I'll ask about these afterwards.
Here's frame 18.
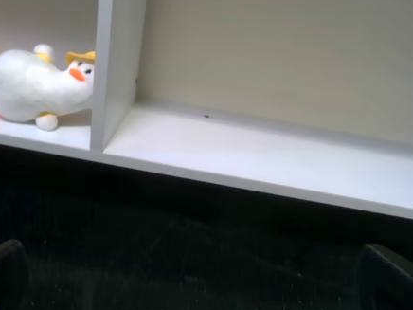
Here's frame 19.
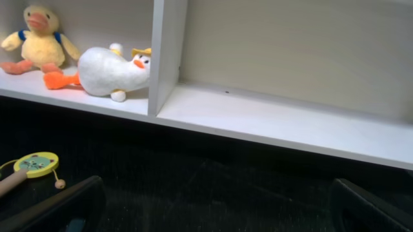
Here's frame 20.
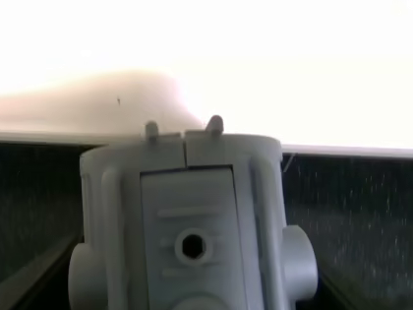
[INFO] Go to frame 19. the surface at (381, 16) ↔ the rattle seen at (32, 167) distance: 661 mm.
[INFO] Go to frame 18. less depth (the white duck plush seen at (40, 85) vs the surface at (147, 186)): The white duck plush seen at (40, 85).
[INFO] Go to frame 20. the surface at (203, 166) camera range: 72 mm.
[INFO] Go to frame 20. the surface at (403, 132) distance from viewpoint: 146 mm.
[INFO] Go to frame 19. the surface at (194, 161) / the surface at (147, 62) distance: 183 mm.
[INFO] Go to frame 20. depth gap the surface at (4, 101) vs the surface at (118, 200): 76 mm.
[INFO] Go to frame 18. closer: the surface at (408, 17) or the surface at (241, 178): The surface at (241, 178).
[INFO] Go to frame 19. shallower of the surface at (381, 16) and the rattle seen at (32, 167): The rattle seen at (32, 167).
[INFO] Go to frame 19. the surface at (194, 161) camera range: 371 mm.
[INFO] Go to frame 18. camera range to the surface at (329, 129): 524 mm.
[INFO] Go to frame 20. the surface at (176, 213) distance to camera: 68 mm.
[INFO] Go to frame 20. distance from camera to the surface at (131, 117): 144 mm.
